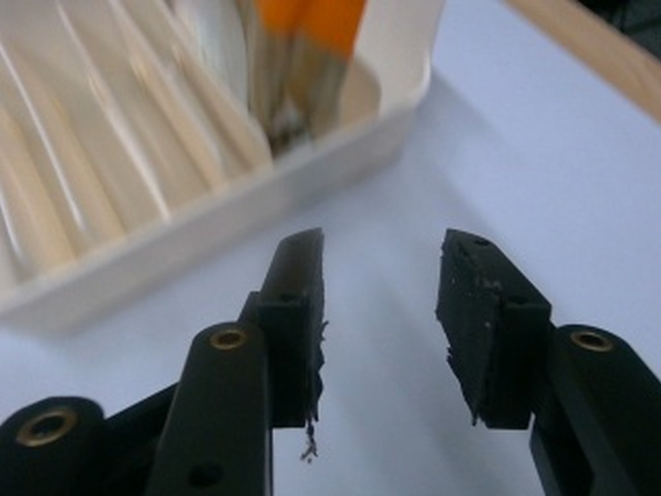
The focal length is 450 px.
<question>hey which is further back, the point at [500, 168] or the point at [414, 44]</question>
<answer>the point at [500, 168]</answer>
<question>Tell me the distance from the camera to the point at [21, 360]. (Unit: meters)</question>
<answer>around 0.196 meters</answer>
<question>quick check: the point at [509, 85] or the point at [531, 360] closer to cam?</question>
<answer>the point at [531, 360]</answer>
<question>Tell me how far into the scene the point at [494, 317] sits, measured from the camera. (Unit: meters)</question>
<answer>around 0.076 meters</answer>
<question>the depth at the point at [325, 426] (meters)?</question>
<answer>around 0.185 meters</answer>
